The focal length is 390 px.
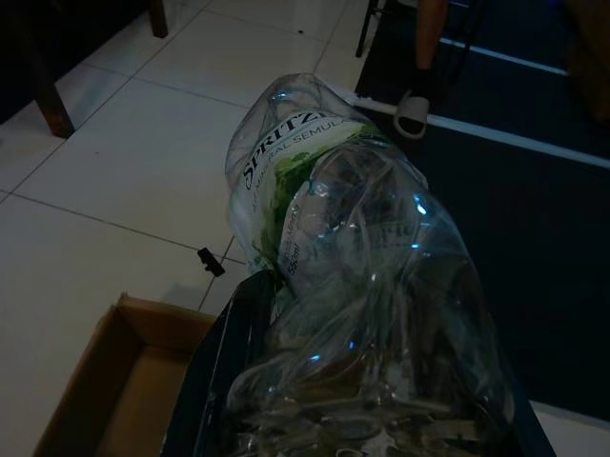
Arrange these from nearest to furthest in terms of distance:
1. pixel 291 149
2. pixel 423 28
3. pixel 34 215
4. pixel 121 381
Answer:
pixel 291 149, pixel 121 381, pixel 34 215, pixel 423 28

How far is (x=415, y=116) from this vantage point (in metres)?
1.155

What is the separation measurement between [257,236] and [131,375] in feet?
2.354

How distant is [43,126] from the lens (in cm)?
102.6

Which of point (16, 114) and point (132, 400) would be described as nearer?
point (132, 400)

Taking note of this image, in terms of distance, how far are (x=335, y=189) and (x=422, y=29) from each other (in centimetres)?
121.9

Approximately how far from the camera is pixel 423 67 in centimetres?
116.9

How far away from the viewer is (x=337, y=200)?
0.082 m

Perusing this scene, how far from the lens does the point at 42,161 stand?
96.1 cm

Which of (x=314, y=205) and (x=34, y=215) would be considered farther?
(x=34, y=215)

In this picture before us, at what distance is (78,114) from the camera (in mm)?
1067

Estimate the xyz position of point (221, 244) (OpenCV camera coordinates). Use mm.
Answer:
(-192, 42, 888)

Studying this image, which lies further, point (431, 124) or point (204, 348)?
point (431, 124)

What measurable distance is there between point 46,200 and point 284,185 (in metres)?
1.004

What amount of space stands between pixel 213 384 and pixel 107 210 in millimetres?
945

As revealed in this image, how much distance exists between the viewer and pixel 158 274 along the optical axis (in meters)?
0.829

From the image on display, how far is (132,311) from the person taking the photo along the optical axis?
2.006ft

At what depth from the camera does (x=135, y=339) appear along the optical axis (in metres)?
0.694

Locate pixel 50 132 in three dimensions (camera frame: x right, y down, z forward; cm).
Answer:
(-66.9, -24.5, 101.5)

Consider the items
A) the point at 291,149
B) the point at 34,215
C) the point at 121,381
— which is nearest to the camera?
the point at 291,149

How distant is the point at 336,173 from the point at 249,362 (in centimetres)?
4.3

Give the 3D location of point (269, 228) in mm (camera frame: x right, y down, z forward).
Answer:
(-9, 1, 97)
